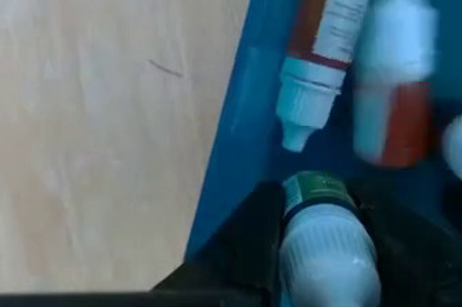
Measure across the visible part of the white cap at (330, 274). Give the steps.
Physical size ≈ 1.5 cm
Opposite edges: (284, 282), (375, 267)
Apparent size = √((375 - 284)² + (282 - 267)²) = 92 px
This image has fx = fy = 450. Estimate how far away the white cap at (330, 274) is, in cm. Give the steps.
Distance = focal length · physical size / apparent size = 450 · 1.5 / 92 = 7.3 cm
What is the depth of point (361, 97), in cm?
11.9
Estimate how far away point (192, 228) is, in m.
0.14
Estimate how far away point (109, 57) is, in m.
0.14
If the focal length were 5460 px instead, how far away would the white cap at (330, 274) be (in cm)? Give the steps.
Distance = focal length · physical size / apparent size = 5460 · 1.5 / 92 = 89.0 cm
